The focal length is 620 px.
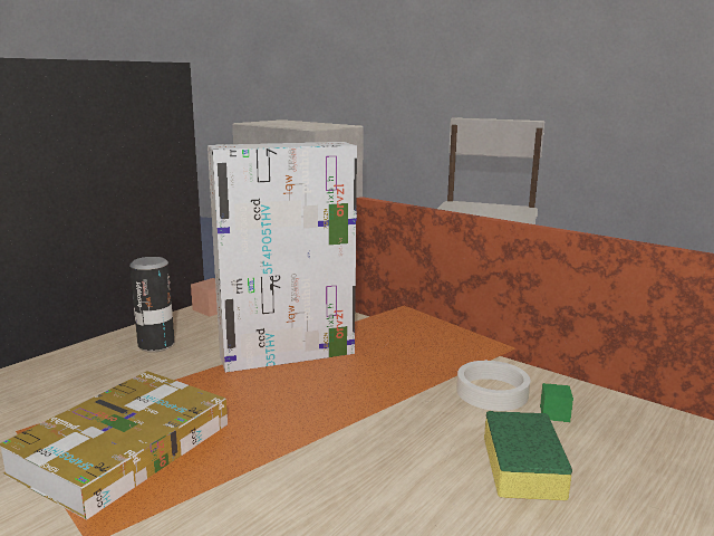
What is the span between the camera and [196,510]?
1.922 feet

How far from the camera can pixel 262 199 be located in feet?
2.638

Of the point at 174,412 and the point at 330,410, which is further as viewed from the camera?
the point at 330,410

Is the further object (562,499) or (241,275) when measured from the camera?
(241,275)

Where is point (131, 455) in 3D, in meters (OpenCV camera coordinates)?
(-0.222, 0.184, 0.610)

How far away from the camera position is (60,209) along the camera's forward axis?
107.4 cm

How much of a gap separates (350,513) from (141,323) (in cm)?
46.5

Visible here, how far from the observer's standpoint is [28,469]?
0.609 meters

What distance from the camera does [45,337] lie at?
1.097 meters

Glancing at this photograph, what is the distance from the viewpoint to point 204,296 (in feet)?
3.436

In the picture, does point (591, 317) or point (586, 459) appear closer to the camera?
point (586, 459)

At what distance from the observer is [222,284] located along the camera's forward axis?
81.8 centimetres

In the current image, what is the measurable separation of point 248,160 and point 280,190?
0.188 ft

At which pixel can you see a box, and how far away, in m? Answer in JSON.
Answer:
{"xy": [283, 251], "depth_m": 0.834}

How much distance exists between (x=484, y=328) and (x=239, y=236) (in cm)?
66.8

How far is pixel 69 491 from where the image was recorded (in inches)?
22.79

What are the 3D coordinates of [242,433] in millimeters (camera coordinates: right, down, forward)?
(-131, 190, 711)

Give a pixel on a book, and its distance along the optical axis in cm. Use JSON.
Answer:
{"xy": [113, 441], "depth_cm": 63.2}

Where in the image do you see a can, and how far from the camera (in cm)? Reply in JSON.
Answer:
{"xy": [152, 304], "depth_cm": 89.0}

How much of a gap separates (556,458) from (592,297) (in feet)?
1.945
